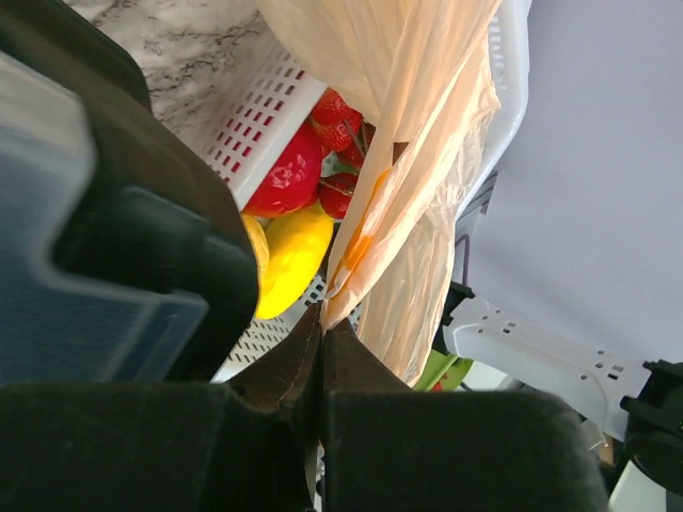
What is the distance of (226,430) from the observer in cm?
3.8

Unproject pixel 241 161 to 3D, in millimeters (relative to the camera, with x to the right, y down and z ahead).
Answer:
(-53, -51, 214)

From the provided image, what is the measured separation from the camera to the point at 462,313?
1.586 ft

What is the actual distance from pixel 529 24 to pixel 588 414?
1.659ft

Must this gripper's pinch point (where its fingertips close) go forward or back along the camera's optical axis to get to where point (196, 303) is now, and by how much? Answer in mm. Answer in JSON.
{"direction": "back", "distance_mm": 67}

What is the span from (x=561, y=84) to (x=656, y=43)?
0.113 metres

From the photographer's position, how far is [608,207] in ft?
2.049

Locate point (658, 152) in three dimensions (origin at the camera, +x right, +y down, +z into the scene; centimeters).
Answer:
(41.4, -14.4, 54.4)

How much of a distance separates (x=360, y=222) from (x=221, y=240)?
52 millimetres

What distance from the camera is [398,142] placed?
0.382ft

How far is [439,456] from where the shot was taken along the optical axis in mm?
30

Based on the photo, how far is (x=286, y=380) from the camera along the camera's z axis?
0.082 meters

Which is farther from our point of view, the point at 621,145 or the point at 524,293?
the point at 524,293

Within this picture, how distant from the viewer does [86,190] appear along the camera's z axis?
5.3 centimetres

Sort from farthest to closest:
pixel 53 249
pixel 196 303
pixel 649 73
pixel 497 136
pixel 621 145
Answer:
pixel 621 145 → pixel 649 73 → pixel 497 136 → pixel 196 303 → pixel 53 249

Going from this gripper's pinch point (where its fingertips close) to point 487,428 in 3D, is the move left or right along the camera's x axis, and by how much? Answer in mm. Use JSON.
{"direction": "right", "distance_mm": 17}

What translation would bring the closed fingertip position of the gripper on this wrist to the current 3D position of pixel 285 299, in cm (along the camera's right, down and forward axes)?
(-4.4, 1.4, 20.9)

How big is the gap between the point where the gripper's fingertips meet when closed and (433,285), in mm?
40

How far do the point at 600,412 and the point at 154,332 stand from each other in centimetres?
40.9

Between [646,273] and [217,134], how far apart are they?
0.663 metres

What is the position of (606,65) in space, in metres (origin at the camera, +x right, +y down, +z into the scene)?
(0.341, -0.254, 0.536)

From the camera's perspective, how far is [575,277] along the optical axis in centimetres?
72.3

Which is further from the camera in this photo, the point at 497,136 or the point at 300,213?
the point at 497,136

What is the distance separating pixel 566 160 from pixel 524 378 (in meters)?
0.376

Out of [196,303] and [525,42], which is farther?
[525,42]

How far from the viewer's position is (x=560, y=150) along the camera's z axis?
0.633 m

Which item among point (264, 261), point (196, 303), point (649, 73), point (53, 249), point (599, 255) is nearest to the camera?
point (53, 249)
